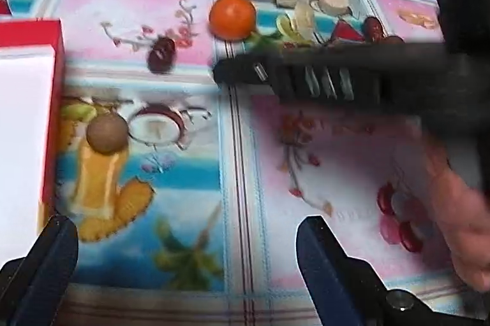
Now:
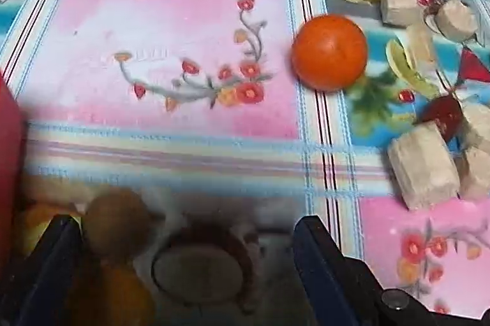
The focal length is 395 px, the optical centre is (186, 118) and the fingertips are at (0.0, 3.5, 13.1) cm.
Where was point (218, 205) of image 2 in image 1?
[164, 96]
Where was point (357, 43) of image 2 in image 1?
[248, 10]
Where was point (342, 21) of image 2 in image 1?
out of view
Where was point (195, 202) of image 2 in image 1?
[150, 94]
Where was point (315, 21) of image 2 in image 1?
out of view
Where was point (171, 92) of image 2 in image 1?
[136, 42]
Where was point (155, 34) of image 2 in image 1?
[125, 13]
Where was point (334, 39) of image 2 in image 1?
[232, 7]
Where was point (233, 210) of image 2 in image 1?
[173, 98]
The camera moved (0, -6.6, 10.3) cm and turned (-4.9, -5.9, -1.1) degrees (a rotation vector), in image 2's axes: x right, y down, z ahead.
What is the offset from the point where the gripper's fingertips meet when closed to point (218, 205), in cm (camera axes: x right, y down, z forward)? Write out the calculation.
Same point in image 1: (164, 96)
Lens distortion: small
Without the rotation = (164, 96) rotated by (4.9, 5.9, 1.1) degrees = (205, 62)
Parallax in y = 62 - 205 = -143 px
Pixels from centre = 62 - 118 = -56 px
Depth = (focal length × move down - pixels from centre × move ahead) / parallax = (395 × (-6.6) - (-56) × 10.3) / (-143) = (-2607 - (-576.8)) / (-143) = -2030.2 / (-143) = 14.2 cm
Right of the camera = (x - centre x) × depth / focal length = (218 - 186) × 14.2 / 395 = 1.2 cm
Down from the camera = (y - centre y) × depth / focal length = (205 - 118) × 14.2 / 395 = 3.1 cm
Offset = (right, down, depth) - fingertips = (1.2, 3.1, 14.2) - (0.0, 3.5, 13.1) = (1.2, -0.4, 1.1) cm
Would closing now pinch that exact spot? maybe
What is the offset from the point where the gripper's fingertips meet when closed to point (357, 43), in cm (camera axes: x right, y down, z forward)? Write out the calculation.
Same point in image 1: (248, 10)
Lens distortion: large, but it has little effect on this depth
Without the rotation = (248, 10) rotated by (4.9, 5.9, 1.1) degrees = (295, -29)
Parallax in y = -29 - 43 = -72 px
Pixels from centre = -29 - 118 = -147 px
Depth = (focal length × move down - pixels from centre × move ahead) / parallax = (395 × (-6.6) - (-147) × 10.3) / (-72) = (-2607 - (-1514.1)) / (-72) = -1092.9 / (-72) = 15.2 cm
Right of the camera ≈ 7.2 cm
Down from the camera ≈ -3.2 cm
Offset = (right, down, depth) - fingertips = (7.2, -3.2, 15.2) - (0.0, 3.5, 13.1) = (7.2, -6.7, 2.1) cm
Would closing now pinch that exact spot? no
